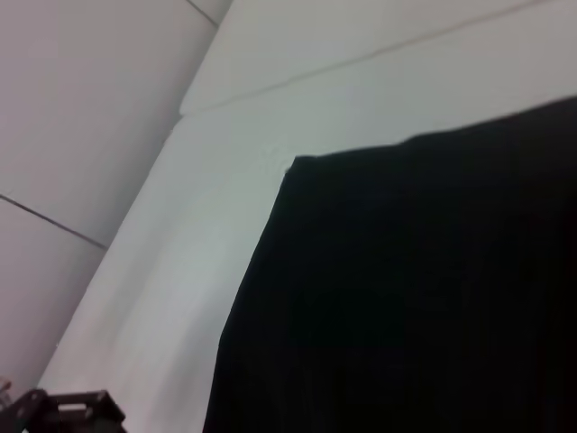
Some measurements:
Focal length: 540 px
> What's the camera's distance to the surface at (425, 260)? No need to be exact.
33 cm
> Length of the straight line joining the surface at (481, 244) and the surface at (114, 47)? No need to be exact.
68 cm
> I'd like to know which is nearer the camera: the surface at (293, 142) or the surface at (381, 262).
the surface at (381, 262)
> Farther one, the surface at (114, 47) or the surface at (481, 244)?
the surface at (114, 47)
